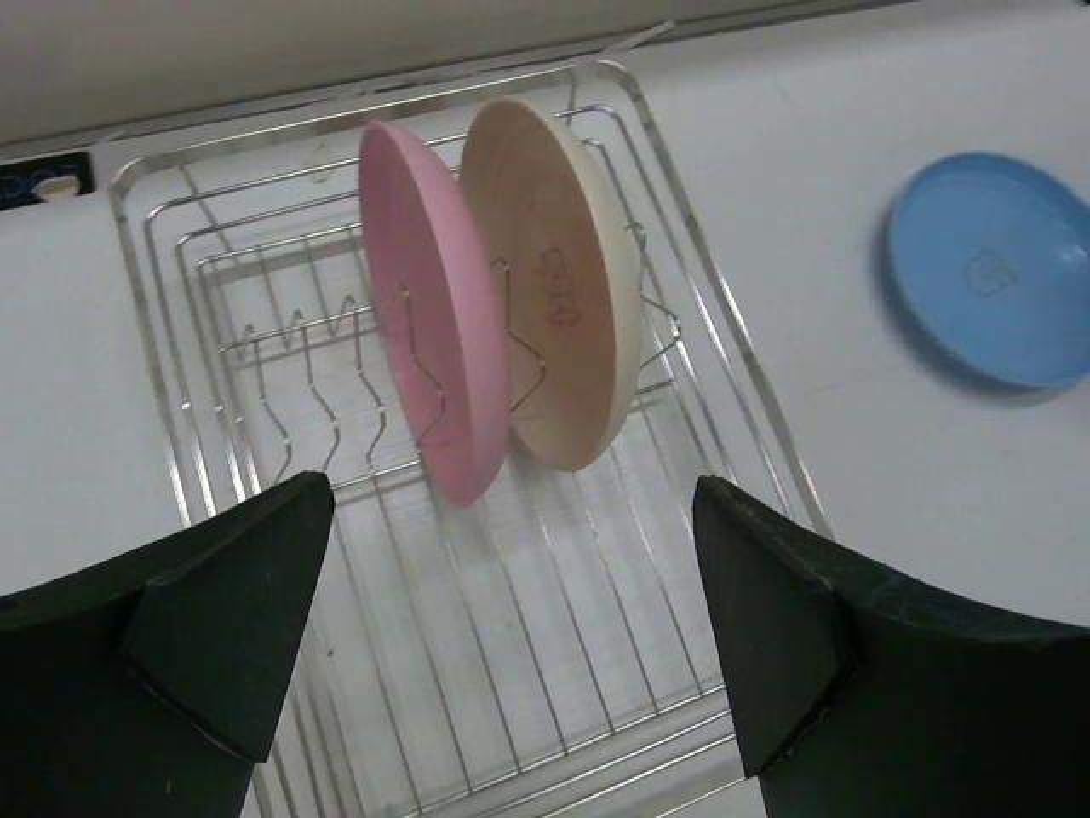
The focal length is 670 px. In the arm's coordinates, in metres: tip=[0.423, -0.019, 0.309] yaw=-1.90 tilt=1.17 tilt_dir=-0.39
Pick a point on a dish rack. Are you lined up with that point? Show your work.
Dish rack: pixel (508, 651)
Going straight down, the gripper lands at: (462, 569)
Offset right in the image ≈ 0.031 m
Offset up in the image ≈ -0.050 m
Image right, in the arm's axes = (cos(yaw), sin(yaw)) = (cos(-1.90), sin(-1.90)) = (-0.323, -0.946)
Image up, in the arm's axes = (-sin(yaw), cos(yaw)) = (0.946, -0.323)
Move = offset right · image right + offset up · image up = 0.031 · (-0.323, -0.946) + (-0.050) · (0.946, -0.323) = (-0.057, -0.013) m
New position = tip + move = (0.423, -0.019) + (-0.057, -0.013) = (0.366, -0.032) m
Length of the move = √((-0.057)² + (-0.013)²) = 0.058 m
Lined up (within 0.02 m)? 0.058 ≥ 0.02, so no
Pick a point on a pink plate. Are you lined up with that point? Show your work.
Pink plate: pixel (436, 234)
Going straight down, the gripper lands at: (462, 569)
Offset right in the image ≈ -0.021 m
Offset up in the image ≈ 0.117 m
Image right, in the arm's axes = (cos(yaw), sin(yaw)) = (cos(-1.90), sin(-1.90)) = (-0.323, -0.946)
Image up, in the arm's axes = (-sin(yaw), cos(yaw)) = (0.946, -0.323)
Move = offset right · image right + offset up · image up = -0.021 · (-0.323, -0.946) + 0.117 · (0.946, -0.323) = (0.117, -0.018) m
New position = tip + move = (0.423, -0.019) + (0.117, -0.018) = (0.540, -0.037) m
Length of the move = √(0.117² + (-0.018)²) = 0.118 m
Lined up (within 0.02 m)? 0.118 ≥ 0.02, so no
